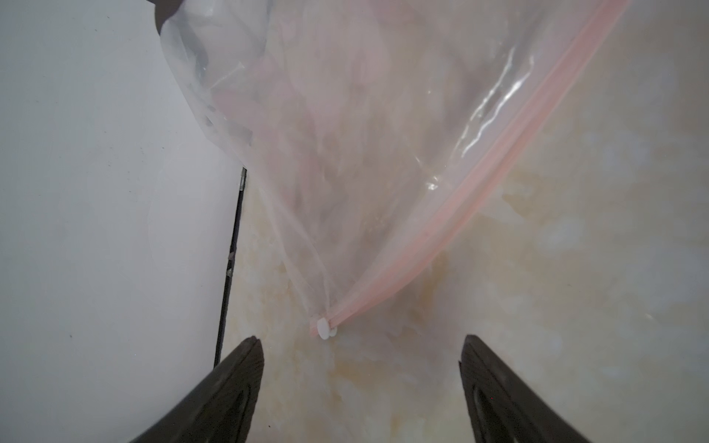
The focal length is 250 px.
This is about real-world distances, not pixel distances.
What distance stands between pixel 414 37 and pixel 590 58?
8.1cm

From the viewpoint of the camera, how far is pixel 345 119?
17.4 cm

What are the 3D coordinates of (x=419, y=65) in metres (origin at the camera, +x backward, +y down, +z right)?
(-0.138, -0.077, 0.035)

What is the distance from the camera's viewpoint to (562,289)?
0.107 meters

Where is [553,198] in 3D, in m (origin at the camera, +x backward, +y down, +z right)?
(-0.106, -0.006, 0.084)

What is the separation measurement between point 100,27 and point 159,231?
0.175 meters

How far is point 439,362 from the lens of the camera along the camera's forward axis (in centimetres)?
14.5

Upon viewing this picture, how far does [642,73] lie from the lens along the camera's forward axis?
0.088 meters

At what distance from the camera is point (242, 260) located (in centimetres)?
28.4

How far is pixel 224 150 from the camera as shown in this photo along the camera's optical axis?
28.0 centimetres

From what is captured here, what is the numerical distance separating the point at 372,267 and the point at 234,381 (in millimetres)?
105

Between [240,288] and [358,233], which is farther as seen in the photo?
[240,288]

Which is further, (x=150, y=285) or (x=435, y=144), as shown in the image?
(x=150, y=285)

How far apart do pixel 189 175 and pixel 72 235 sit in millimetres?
105

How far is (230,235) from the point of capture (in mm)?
335

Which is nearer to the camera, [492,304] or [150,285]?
[492,304]

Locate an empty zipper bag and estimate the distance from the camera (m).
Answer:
[365, 134], 0.164 m

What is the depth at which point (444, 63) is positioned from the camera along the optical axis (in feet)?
0.425
